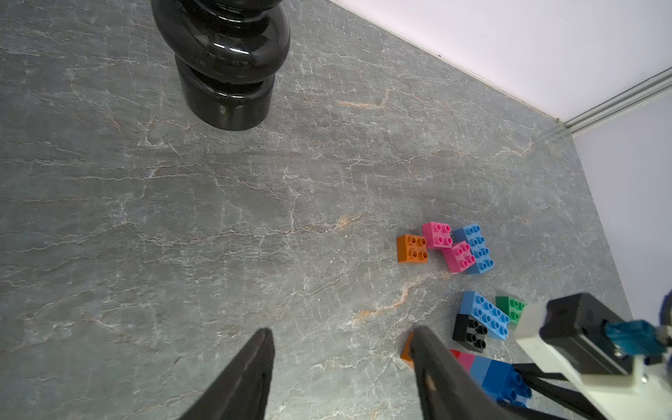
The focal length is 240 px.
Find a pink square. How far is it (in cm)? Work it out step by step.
Pixel: (435, 231)
Edge pixels: (422, 235), (450, 235)
Size in pixels = 450 - 422 = 28 px
True size ≈ 3.8 cm
Distance from the camera = focal length × true size / size in pixels = 240 × 3.8 / 28 = 32.6 cm
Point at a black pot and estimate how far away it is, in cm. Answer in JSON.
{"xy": [227, 38], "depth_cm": 18.3}
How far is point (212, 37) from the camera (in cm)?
18.0
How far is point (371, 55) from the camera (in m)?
0.403
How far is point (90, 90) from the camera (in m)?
0.221
